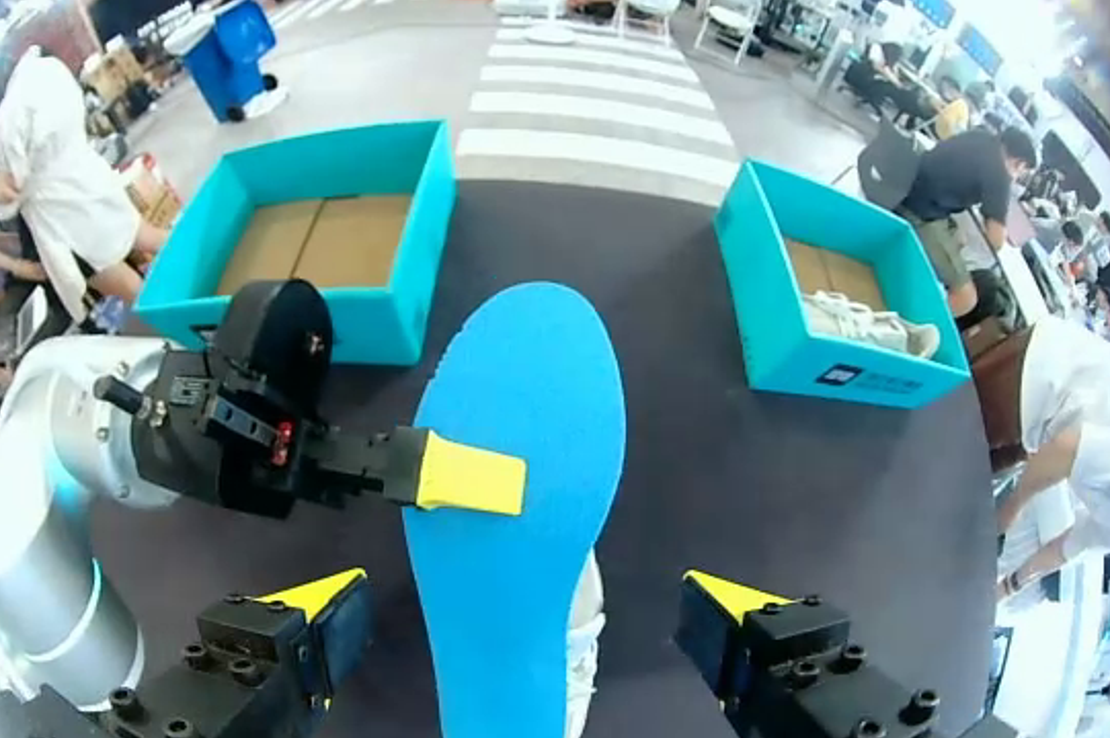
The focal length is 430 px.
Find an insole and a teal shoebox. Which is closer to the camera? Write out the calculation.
Insole: at (526, 388), depth ≈ 18.1 cm
Teal shoebox: at (343, 210), depth ≈ 56.2 cm
Compare the depths: 18.1 < 56.2
Answer: insole
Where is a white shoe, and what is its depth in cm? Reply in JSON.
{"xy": [831, 316], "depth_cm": 45.2}
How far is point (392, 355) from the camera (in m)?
0.47
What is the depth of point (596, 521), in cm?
16.6
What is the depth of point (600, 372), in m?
0.18
